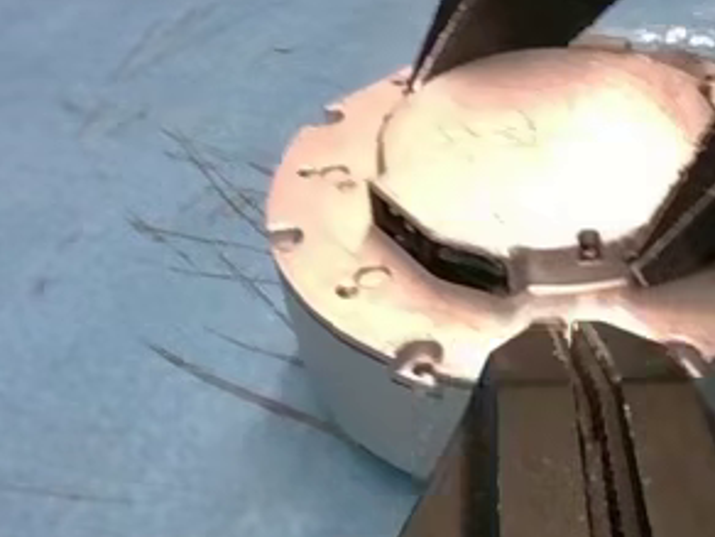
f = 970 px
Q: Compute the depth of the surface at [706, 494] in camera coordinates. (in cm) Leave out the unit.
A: 6.8
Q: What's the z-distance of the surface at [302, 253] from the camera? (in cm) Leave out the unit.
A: 15.1
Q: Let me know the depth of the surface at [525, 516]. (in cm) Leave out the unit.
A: 6.7
